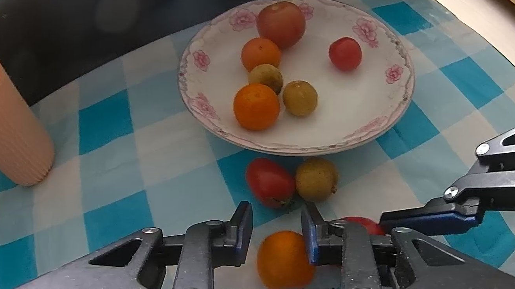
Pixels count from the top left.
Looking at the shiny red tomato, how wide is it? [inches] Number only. 1.3
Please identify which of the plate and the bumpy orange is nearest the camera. bumpy orange
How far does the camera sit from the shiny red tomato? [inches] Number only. 6.7
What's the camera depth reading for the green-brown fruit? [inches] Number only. 6.7
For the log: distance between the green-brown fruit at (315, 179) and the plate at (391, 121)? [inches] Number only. 2.4
